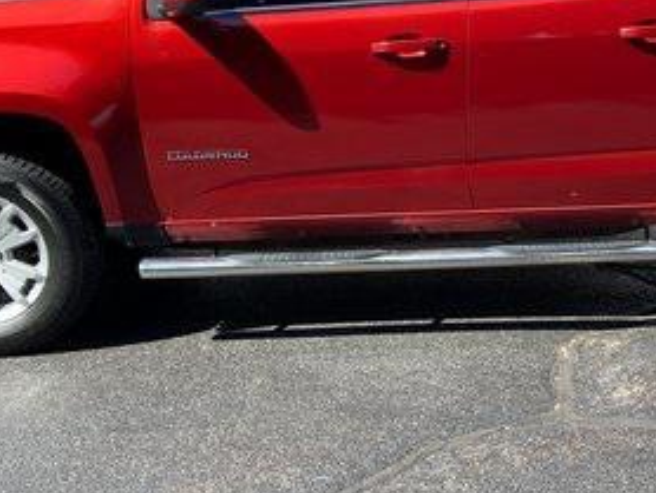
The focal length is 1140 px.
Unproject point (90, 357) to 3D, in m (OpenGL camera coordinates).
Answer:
(-0.95, -0.45, -4.83)

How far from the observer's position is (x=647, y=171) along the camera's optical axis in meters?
4.56

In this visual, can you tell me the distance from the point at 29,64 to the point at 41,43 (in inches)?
3.8

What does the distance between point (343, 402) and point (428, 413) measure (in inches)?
13.3

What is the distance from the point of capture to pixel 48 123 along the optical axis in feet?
15.2

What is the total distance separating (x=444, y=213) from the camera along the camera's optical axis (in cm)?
468

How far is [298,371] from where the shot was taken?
4527 millimetres

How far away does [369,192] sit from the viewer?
4642 mm

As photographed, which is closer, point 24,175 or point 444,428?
point 444,428

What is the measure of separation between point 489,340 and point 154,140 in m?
1.58

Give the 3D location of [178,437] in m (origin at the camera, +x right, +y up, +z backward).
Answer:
(-0.50, -0.65, -4.01)

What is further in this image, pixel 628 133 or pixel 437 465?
pixel 628 133

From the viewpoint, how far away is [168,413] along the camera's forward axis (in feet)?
13.8

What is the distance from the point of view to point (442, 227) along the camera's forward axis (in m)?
4.72

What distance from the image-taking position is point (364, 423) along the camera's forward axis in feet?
13.1

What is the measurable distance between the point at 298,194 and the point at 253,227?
0.79ft

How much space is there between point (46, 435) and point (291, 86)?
5.13ft

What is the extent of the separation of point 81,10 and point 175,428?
1.67 m

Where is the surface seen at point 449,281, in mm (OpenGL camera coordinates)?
(598, -174, -5561)

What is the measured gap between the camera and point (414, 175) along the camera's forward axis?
4.61 meters

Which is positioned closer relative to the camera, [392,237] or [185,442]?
[185,442]
